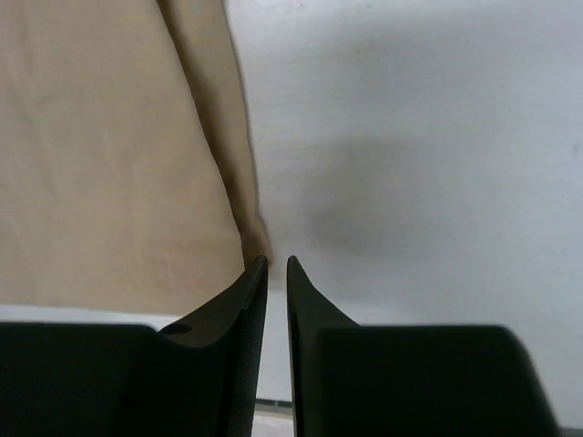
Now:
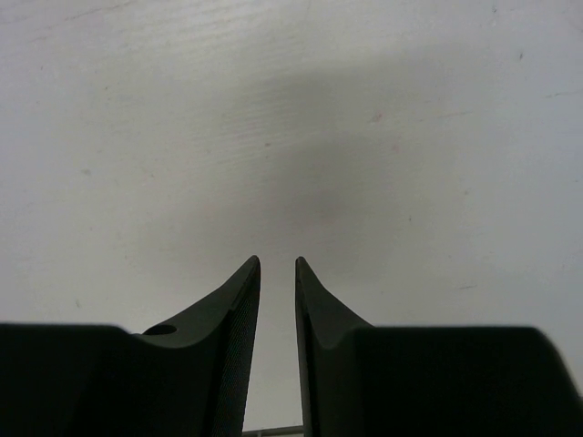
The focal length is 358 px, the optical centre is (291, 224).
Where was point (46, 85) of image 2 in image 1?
out of view
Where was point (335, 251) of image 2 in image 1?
[434, 181]
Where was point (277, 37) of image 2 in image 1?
out of view
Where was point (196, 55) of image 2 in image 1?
out of view
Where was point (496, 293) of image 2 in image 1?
out of view
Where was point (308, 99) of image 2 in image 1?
out of view
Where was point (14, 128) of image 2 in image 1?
out of view
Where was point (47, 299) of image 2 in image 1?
[41, 197]
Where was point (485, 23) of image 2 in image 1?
out of view
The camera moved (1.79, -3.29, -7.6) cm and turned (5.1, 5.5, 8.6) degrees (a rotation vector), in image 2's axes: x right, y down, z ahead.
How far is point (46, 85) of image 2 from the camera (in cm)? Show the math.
Match in image 1: out of view, so can't triangulate
Estimated depth ≈ 19.5 cm
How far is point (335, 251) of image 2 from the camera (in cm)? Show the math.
Match in image 1: (434, 181)
Lens distortion: small
With the camera's turn undone = (434, 181) rotated by (-5.1, -5.5, -8.6) degrees = (389, 196)
Shift in y = 196 − 251 = -55 px
Pixels from centre = 196 − 224 = -28 px
Depth = (focal length × move down − pixels from centre × move ahead) ÷ shift = (358 × (-3.29) − (-28) × (-7.6)) ÷ (-55) = (-1177.82 − 212.8) ÷ (-55) = -1390.62 ÷ (-55) = 25.3 cm
